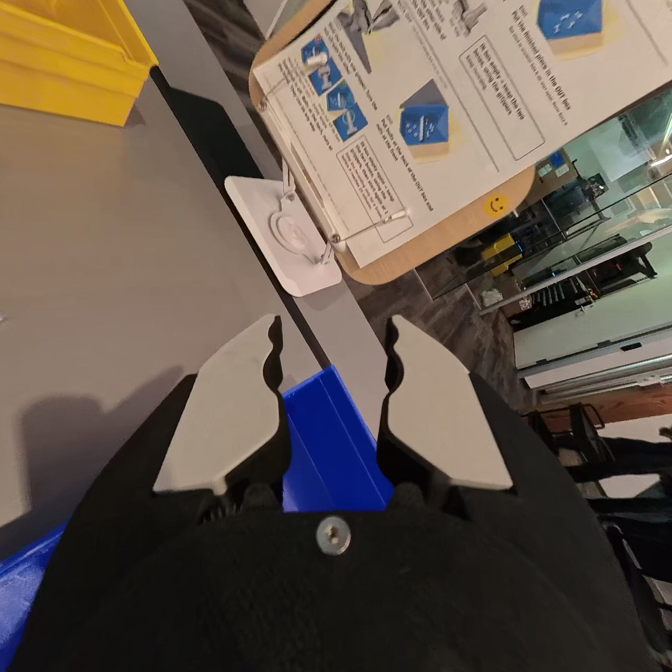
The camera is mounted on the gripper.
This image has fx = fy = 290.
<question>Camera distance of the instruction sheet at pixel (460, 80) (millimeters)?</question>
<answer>305</answer>
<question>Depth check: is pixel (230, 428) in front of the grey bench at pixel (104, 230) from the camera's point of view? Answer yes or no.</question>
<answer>Yes.</answer>
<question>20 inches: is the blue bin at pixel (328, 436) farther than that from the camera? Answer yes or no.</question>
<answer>No.</answer>
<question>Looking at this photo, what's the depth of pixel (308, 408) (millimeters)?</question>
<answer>354</answer>
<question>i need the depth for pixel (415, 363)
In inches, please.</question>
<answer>3.8</answer>
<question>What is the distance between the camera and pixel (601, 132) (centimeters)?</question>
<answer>420.9</answer>
